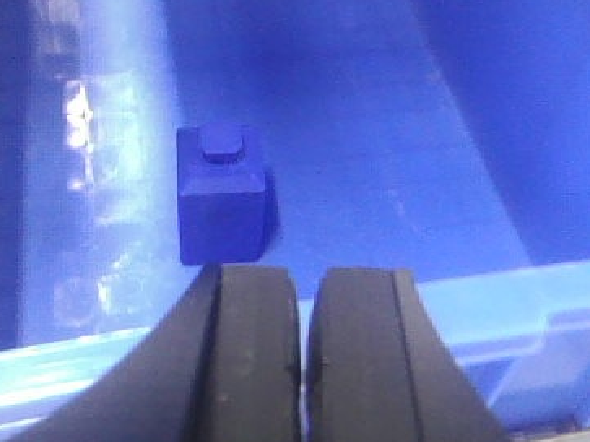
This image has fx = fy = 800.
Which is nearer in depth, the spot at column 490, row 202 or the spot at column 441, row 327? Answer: spot at column 441, row 327
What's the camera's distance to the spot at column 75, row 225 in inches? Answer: 18.4
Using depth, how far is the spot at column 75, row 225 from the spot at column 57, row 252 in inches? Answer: 0.8
